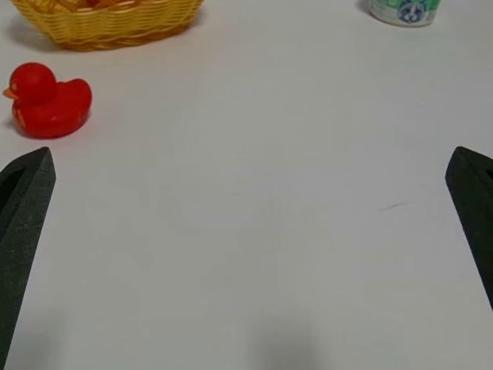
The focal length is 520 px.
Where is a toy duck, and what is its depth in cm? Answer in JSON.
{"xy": [50, 106], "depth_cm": 31.4}
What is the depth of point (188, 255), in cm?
25.5
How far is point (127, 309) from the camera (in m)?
0.229
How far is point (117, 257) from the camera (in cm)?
25.3
